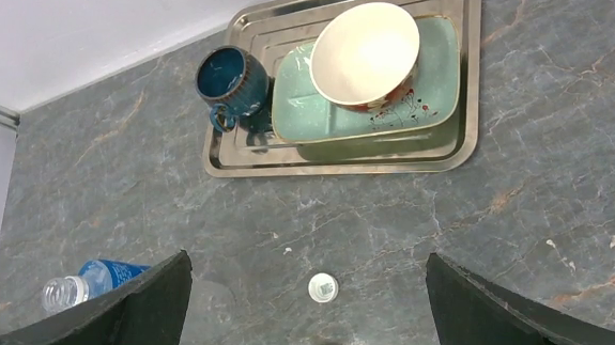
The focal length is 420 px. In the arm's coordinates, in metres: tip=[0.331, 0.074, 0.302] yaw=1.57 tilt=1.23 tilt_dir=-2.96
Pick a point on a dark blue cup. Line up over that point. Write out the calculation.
Dark blue cup: at (233, 81)
Where the gripper would land: (445, 312)
Gap right in the image ≈ -0.230 m
Gap up in the image ≈ 0.298 m
Image right, in the arm's axes = (cos(yaw), sin(yaw)) = (cos(1.57), sin(1.57)) = (0.001, 1.000)
Image up, in the arm's axes = (-sin(yaw), cos(yaw)) = (-1.000, 0.001)
Move = gap right × image right + gap up × image up = -0.230 × (0.001, 1.000) + 0.298 × (-1.000, 0.001) = (-0.298, -0.230) m
Goal = tip + move = (0.331, 0.074) + (-0.298, -0.230) = (0.033, -0.156) m
Distance to move = √((-0.298)² + (-0.230)²) = 0.376 m
Lined up before the move (within 0.02 m)? 0.376 ≥ 0.02, so no
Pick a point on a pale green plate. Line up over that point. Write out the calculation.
Pale green plate: at (305, 118)
Where the gripper would land: (445, 312)
Gap right in the image ≈ -0.136 m
Gap up in the image ≈ 0.231 m
Image right, in the arm's axes = (cos(yaw), sin(yaw)) = (cos(1.57), sin(1.57)) = (0.001, 1.000)
Image up, in the arm's axes = (-sin(yaw), cos(yaw)) = (-1.000, 0.001)
Move = gap right × image right + gap up × image up = -0.136 × (0.001, 1.000) + 0.231 × (-1.000, 0.001) = (-0.231, -0.136) m
Goal = tip + move = (0.331, 0.074) + (-0.231, -0.136) = (0.100, -0.062) m
Distance to move = √((-0.231)² + (-0.136)²) = 0.268 m
Lined up before the move (within 0.02 m)? 0.268 ≥ 0.02, so no
